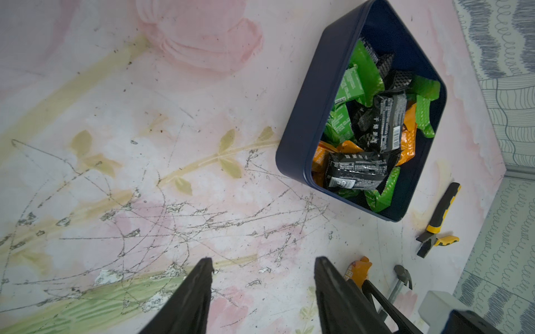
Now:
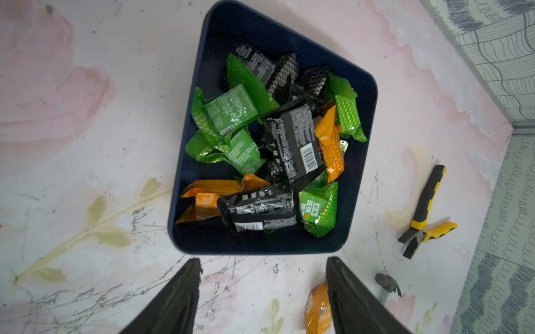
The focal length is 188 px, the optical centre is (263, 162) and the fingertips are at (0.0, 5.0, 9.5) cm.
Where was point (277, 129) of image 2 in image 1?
[386, 106]
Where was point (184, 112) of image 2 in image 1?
[303, 78]
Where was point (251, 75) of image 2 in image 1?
[368, 60]
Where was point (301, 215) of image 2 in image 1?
[384, 182]
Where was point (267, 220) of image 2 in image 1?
[360, 179]
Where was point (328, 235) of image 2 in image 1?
[383, 211]
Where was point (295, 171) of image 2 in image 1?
[386, 145]
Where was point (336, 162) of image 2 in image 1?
[409, 148]
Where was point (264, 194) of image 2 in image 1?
[361, 157]
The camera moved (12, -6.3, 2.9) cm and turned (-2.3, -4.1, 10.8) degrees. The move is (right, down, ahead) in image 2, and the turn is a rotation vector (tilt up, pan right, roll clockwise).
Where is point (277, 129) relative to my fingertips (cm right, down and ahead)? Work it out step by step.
Match in image 1: (386, 106)
Lens distortion: small
With the camera's turn undone = (386, 106) rotated by (2.3, 4.1, -10.8) degrees = (394, 70)
Disparity in x = 394 - 277 = 117 px
Pixels from centre = 394 - 263 = 131 px
Depth = (focal length * move right - pixels from centre * move ahead) / disparity = (188 * 12 - 131 * 2.9) / 117 = (2256 - 379.9) / 117 = 1876.1 / 117 = 16.0 cm
Right of the camera = (x - centre x) * depth / focal length = (277 - 263) * 16.0 / 188 = 1.2 cm
Down from the camera = (y - centre y) * depth / focal length = (129 - 162) * 16.0 / 188 = -2.8 cm
Offset = (right, down, depth) - fingertips = (1.2, -2.8, 16.0) - (0.0, 5.0, 9.5) = (1.2, -7.8, 6.5) cm
Between the fingers? no
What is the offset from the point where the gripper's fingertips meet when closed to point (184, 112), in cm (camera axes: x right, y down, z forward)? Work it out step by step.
Match in image 1: (303, 78)
Lens distortion: small
With the camera's turn undone = (303, 78) rotated by (2.3, 4.1, -10.8) degrees = (300, 60)
Disparity in x = 300 - 184 = 116 px
Pixels from centre = 300 - 263 = 37 px
Depth = (focal length * move right - pixels from centre * move ahead) / disparity = (188 * 12 - 37 * 2.9) / 116 = (2256 - 107.3) / 116 = 2148.7 / 116 = 18.5 cm
Right of the camera ~ -7.8 cm
Down from the camera ~ -4.7 cm
Offset = (right, down, depth) - fingertips = (-7.8, -4.7, 18.5) - (0.0, 5.0, 9.5) = (-7.8, -9.7, 9.0) cm
Between the fingers? no
